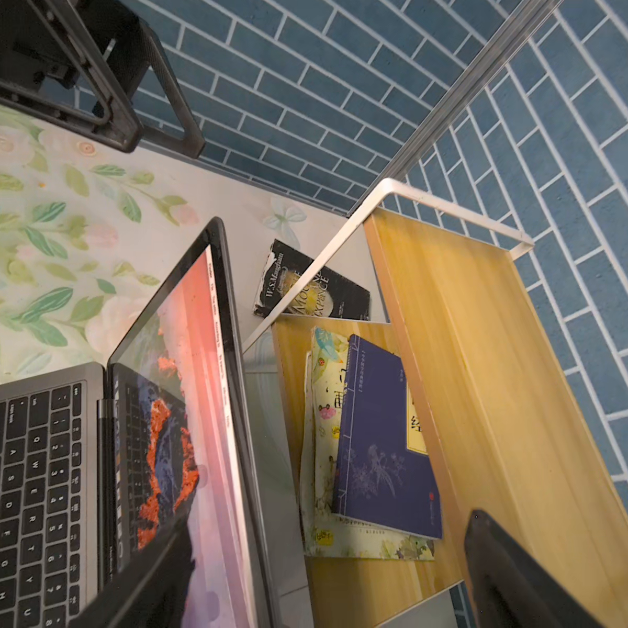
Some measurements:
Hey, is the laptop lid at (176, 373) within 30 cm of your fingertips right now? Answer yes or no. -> yes
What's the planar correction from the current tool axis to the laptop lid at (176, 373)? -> 9.6 cm left and 4.3 cm down
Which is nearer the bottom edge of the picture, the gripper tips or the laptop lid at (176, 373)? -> the gripper tips
